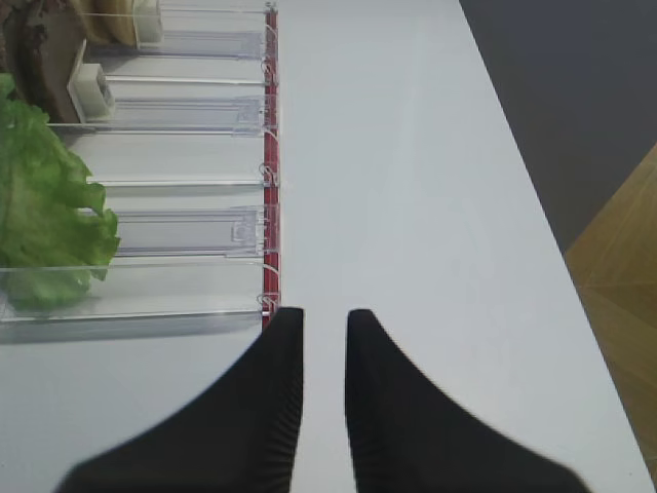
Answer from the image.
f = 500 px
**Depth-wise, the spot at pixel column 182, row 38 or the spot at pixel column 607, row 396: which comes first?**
Pretty sure it's the spot at pixel column 607, row 396.

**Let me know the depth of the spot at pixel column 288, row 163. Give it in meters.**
The spot at pixel column 288, row 163 sits about 0.387 meters away.

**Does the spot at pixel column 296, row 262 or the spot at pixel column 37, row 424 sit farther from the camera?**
I'd go with the spot at pixel column 296, row 262.

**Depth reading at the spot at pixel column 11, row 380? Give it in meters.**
About 0.276 meters.

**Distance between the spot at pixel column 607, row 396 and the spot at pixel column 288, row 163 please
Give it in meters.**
Around 0.261 meters.

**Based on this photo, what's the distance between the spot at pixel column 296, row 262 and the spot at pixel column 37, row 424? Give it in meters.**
Close to 0.168 meters.

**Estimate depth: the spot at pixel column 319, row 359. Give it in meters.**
Around 0.296 meters.

